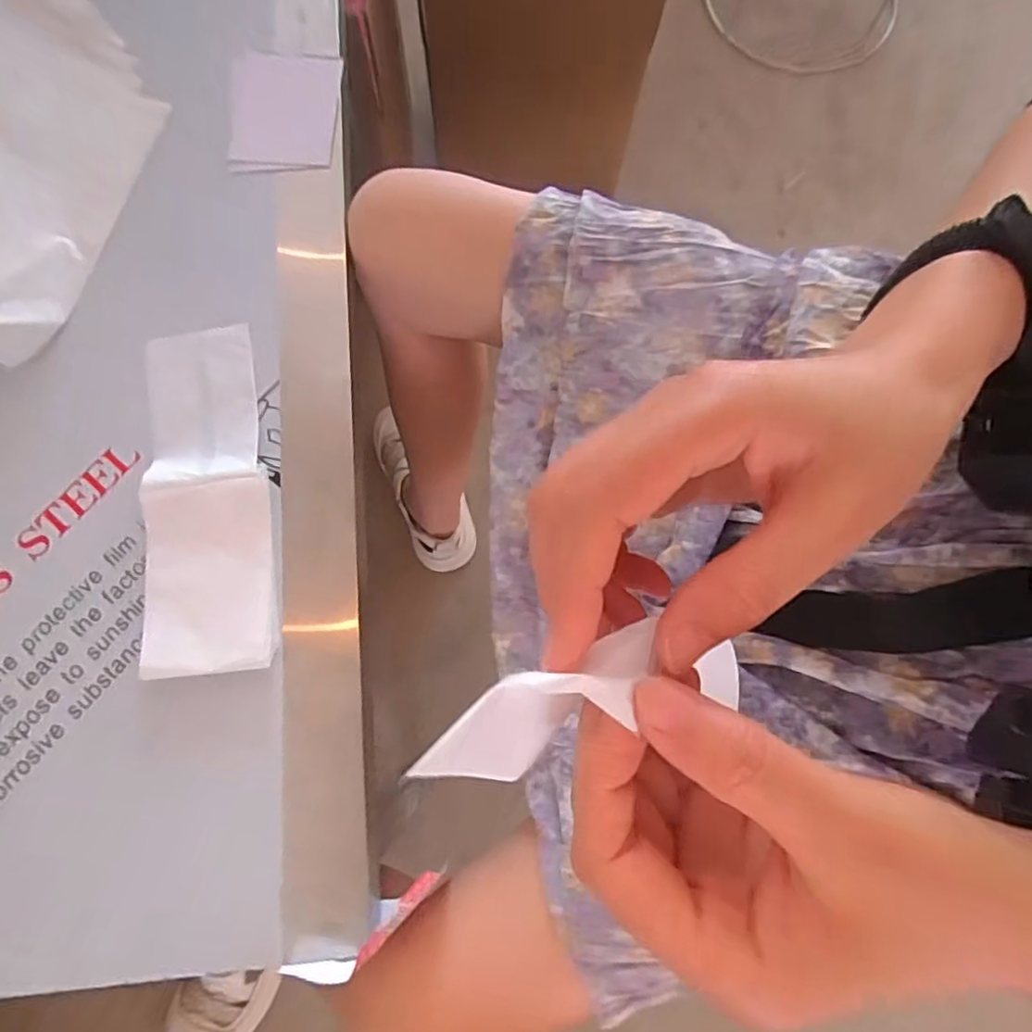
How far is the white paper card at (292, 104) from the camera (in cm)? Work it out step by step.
Endpoints: (285, 55), (285, 171)
Real span ≈ 9.6 cm
Apparent span = 171 − 55 = 116 px
Focal length ≈ 620 px
Depth = focal length × real span / apparent span = 620 × 9.6 / 116 = 51.3 cm
